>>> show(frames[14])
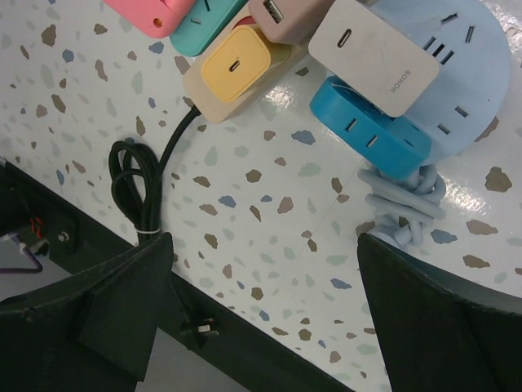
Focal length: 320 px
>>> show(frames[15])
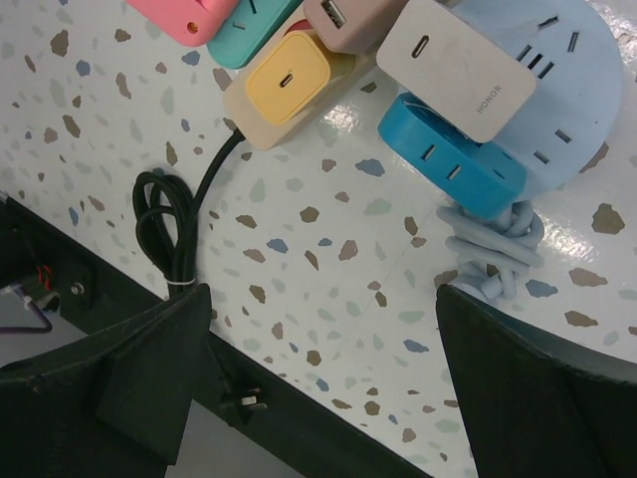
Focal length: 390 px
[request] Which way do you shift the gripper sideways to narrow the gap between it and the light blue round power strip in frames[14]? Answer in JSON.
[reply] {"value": "right"}
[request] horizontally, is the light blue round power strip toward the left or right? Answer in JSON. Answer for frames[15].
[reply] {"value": "right"}
